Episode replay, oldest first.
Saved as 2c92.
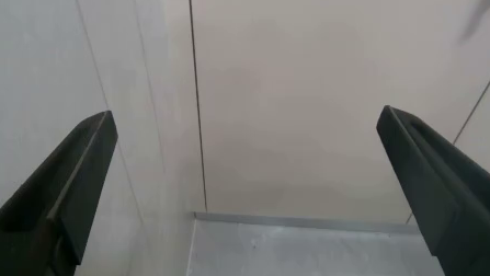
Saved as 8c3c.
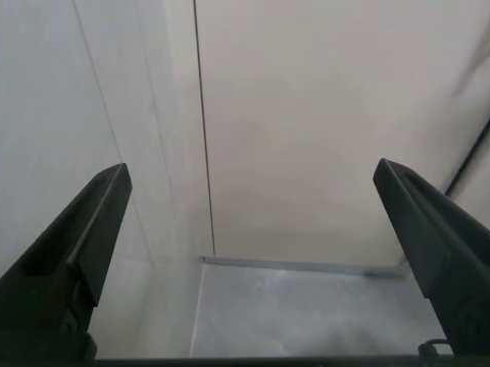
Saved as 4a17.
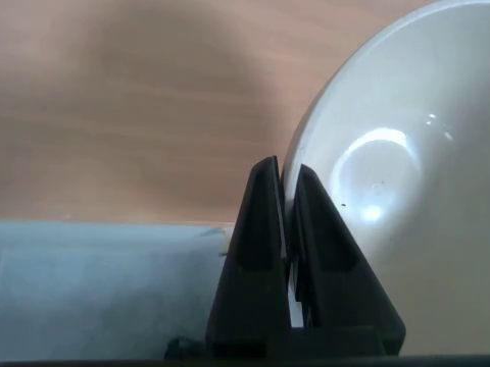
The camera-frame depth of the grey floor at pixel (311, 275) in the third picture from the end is 72.8 cm.
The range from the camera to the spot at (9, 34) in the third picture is 19.7 cm.
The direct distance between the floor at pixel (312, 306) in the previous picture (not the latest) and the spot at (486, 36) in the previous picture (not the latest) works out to 57.4 cm.
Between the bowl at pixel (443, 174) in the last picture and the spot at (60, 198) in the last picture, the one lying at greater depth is the spot at (60, 198) in the last picture.
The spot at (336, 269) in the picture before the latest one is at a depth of 80.8 cm.
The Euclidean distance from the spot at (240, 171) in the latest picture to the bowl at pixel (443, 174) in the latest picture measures 12.1 cm.
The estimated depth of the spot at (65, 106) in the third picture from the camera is 19.6 cm.
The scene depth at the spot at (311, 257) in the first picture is 75.5 cm.
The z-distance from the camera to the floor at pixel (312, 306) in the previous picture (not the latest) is 73.7 cm.
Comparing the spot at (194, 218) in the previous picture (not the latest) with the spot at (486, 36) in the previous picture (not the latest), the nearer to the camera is the spot at (486, 36) in the previous picture (not the latest).
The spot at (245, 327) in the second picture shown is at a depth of 69.3 cm.
